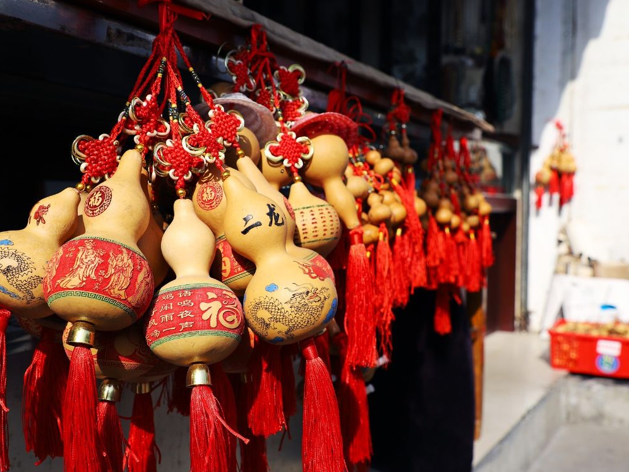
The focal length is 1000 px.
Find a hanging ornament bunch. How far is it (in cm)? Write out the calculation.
Pixel: (453, 223)
Edge pixels: (439, 111), (449, 331)
Size in pixels = sqrt((449 - 439)**2 + (331 - 111)**2) = 220 px
Real size ~ 30.2 cm
Depth = focal length * real size / size in pixels = 1000 * 30.2 / 220 = 137.3 cm
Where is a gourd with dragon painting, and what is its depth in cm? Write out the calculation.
Pixel: (277, 272)
Edge pixels: (232, 176), (307, 337)
Size in pixels = sqrt((307 - 232)**2 + (337 - 176)**2) = 178 px
Real size ~ 13.3 cm
Depth = focal length * real size / size in pixels = 1000 * 13.3 / 178 = 74.7 cm
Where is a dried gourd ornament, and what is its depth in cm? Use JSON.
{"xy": [99, 304], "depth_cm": 68.7}
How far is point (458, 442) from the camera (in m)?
1.724
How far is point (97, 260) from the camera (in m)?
0.688
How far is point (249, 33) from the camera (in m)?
0.976
